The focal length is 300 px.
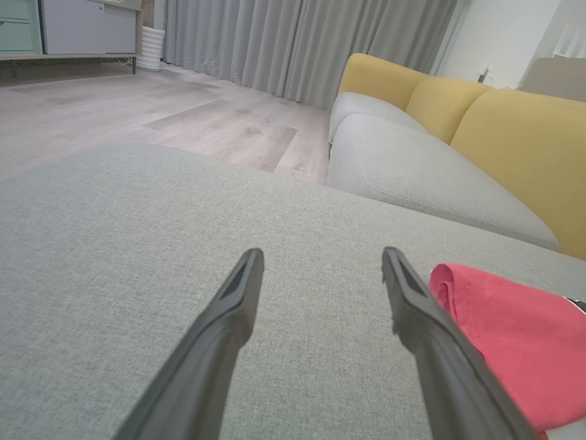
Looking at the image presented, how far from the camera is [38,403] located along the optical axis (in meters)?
0.16

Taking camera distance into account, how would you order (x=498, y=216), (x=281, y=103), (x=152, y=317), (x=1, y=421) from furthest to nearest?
(x=281, y=103) → (x=498, y=216) → (x=152, y=317) → (x=1, y=421)

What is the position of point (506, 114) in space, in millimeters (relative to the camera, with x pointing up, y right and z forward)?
(432, 870, 1139)

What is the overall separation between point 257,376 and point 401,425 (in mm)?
97

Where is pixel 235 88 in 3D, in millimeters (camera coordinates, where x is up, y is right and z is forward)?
(1417, -613, 3330)

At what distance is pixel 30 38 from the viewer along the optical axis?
167.9cm

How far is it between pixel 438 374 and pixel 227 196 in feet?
1.09

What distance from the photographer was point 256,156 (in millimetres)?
1636

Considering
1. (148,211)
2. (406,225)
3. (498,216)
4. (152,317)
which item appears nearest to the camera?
(152,317)

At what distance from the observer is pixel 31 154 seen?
3.658ft

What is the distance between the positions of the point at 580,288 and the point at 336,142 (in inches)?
45.24

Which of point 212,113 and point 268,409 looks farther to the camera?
point 212,113

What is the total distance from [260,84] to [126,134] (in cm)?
248.3

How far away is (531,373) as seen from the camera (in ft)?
0.62

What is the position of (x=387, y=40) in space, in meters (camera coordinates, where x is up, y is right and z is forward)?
(1.969, 1.041, 3.232)

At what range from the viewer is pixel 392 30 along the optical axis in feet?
10.46

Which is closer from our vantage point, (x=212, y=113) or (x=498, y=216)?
(x=498, y=216)

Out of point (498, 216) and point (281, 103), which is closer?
point (498, 216)

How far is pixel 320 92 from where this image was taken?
11.679 ft

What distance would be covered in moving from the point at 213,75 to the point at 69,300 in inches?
154.51

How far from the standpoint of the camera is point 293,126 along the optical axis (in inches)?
97.13

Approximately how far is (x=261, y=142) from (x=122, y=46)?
4.867 feet

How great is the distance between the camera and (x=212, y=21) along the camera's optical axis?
339.9 cm
